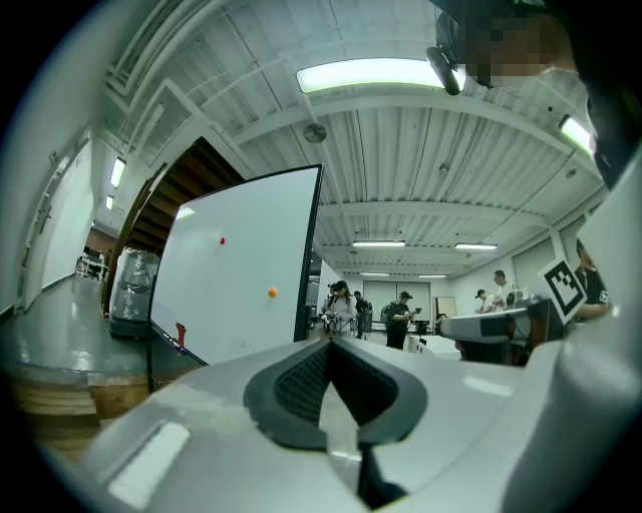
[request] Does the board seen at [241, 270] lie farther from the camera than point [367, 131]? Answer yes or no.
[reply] no
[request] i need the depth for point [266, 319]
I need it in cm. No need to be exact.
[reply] 42 centimetres, roughly.
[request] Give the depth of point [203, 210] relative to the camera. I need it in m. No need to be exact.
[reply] Roughly 0.74 metres from the viewpoint.
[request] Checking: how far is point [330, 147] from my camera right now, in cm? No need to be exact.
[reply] Close to 155 centimetres.
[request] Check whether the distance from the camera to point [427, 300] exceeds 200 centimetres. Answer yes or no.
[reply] yes
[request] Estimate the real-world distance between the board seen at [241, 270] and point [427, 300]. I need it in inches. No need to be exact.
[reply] The distance is about 181 inches.
